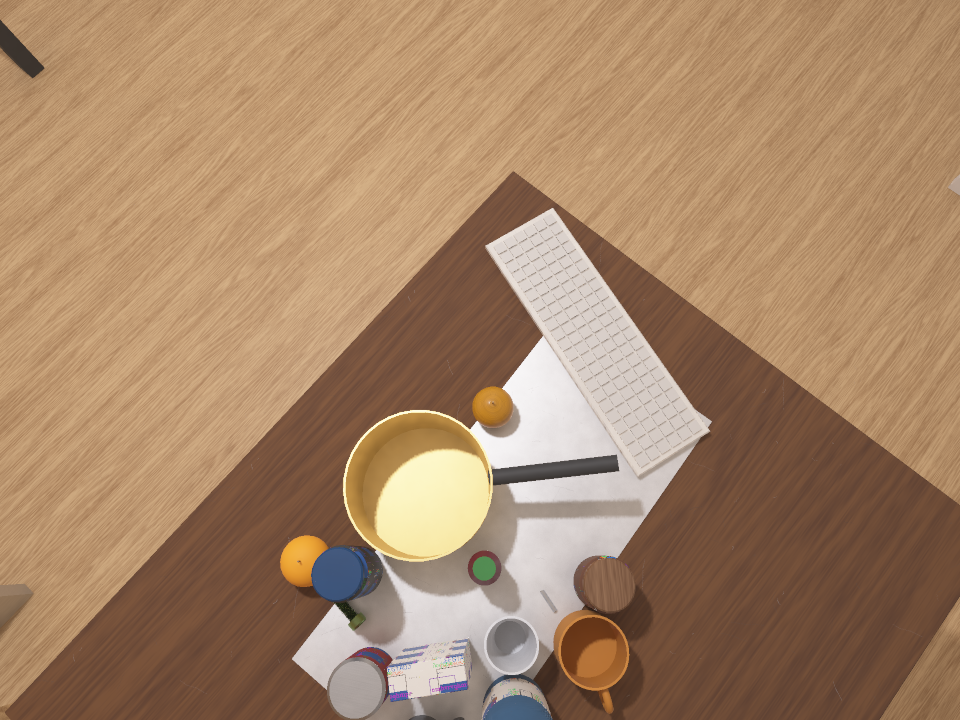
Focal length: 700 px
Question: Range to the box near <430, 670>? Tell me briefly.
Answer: The depth is 82.0 centimeters.

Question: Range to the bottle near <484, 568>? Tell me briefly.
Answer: The depth is 90.9 centimeters.

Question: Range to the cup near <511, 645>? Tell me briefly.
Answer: The depth is 98.4 centimeters.

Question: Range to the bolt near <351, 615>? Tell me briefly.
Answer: The depth is 98.7 centimeters.

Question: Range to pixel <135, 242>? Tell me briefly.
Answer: The depth is 214.7 centimeters.

